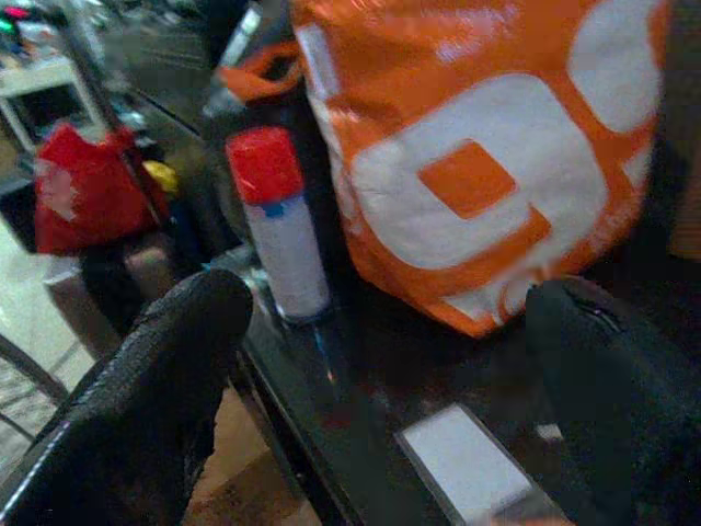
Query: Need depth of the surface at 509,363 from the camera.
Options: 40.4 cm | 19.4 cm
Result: 40.4 cm
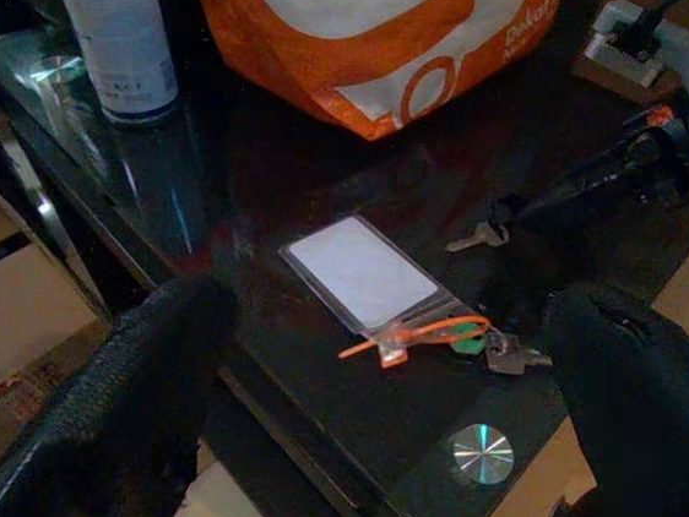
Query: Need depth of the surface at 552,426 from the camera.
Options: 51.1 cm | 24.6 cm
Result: 24.6 cm
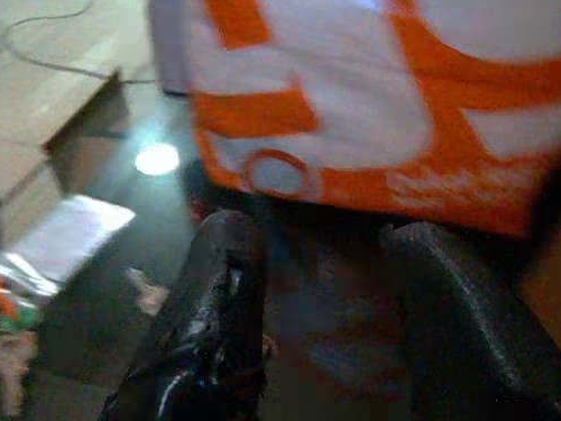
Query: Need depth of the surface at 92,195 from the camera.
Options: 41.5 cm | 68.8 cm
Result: 41.5 cm
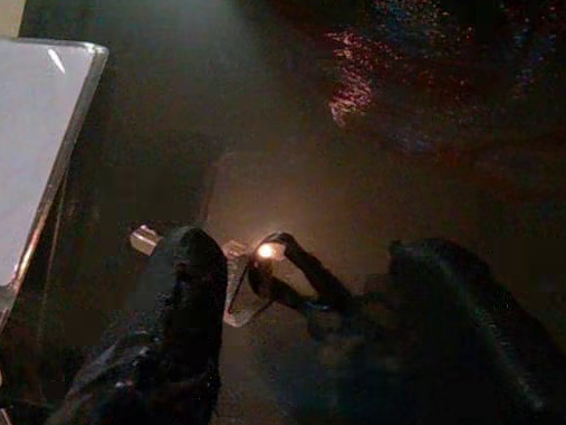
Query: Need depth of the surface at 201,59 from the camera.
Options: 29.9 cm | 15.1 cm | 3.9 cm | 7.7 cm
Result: 15.1 cm
